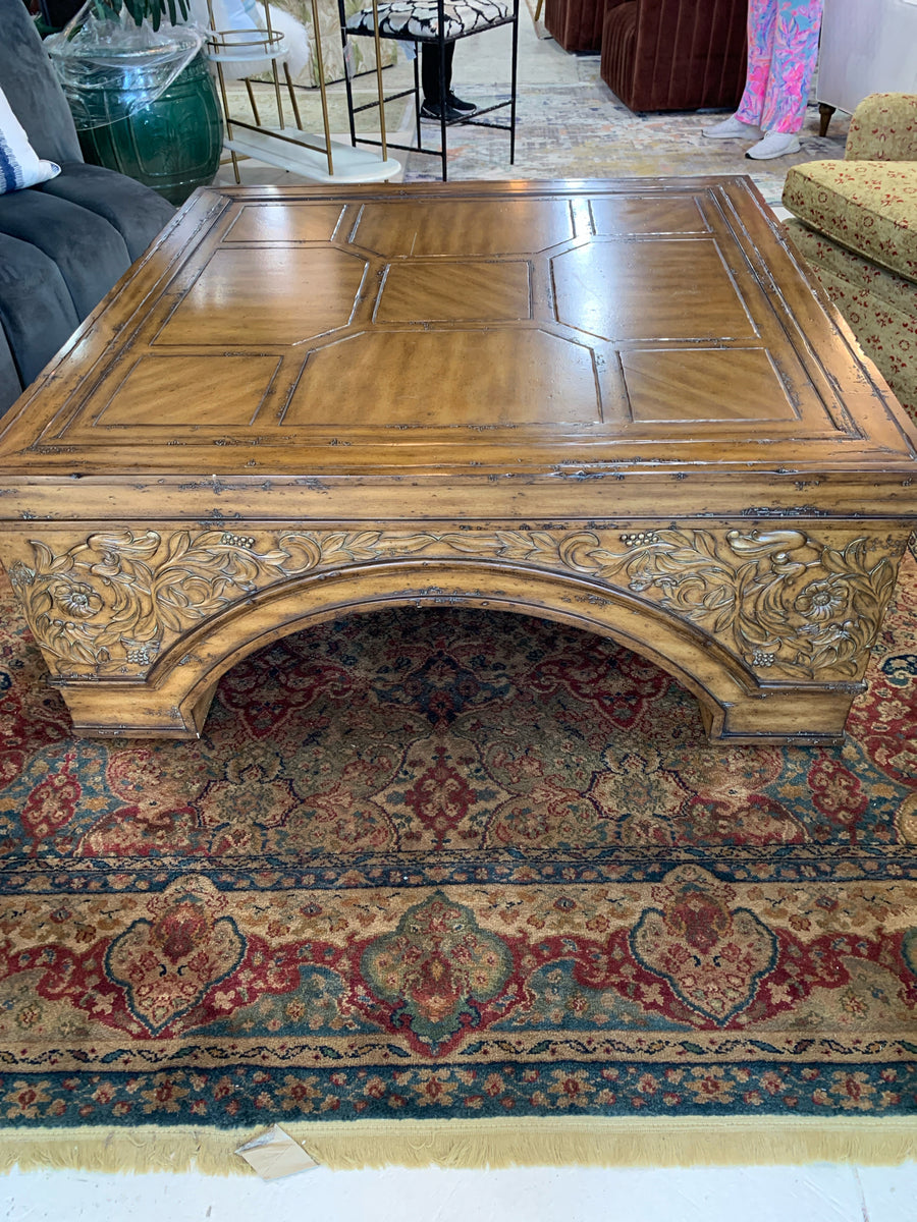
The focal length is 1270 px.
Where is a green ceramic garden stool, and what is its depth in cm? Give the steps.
Location: (165, 136)
Edge pixels: (110, 169), (219, 105)
Apparent span = √((219 − 110)² + (169 − 105)²) = 126 px
Actual span ≈ 31.2 cm
Distance from the camera = focal length × actual span ÷ apparent span = 1270 × 31.2 ÷ 126 = 314.5 cm
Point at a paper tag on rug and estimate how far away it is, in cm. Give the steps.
Location: (276, 1155)
Edge pixels: (238, 1148), (320, 1165)
Apparent span = √((320 − 238)² + (1165 − 1148)²) = 84 px
Actual span ≈ 8.9 cm
Distance from the camera = focal length × actual span ÷ apparent span = 1270 × 8.9 ÷ 84 = 134.6 cm
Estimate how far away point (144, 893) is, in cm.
155.4
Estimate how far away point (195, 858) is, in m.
1.589
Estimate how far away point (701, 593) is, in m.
1.575
